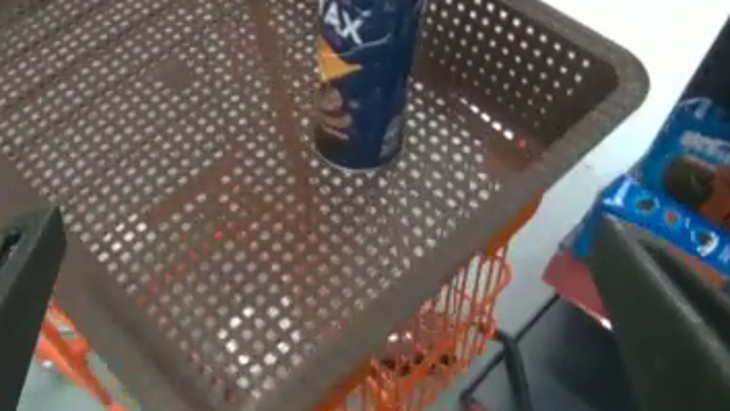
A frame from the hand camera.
1. checking depth order, point column 13, row 321 or point column 213, row 345 nearer the camera?
point column 13, row 321
2. What's the depth of the chip can seen at column 374, row 27 in this frame in m?
0.378
3. How far is point column 506, row 172 to the chip can seen at column 374, row 27 in m?
0.166
4. Tell me the distance between the camera and point column 153, row 374. (in m)
0.319
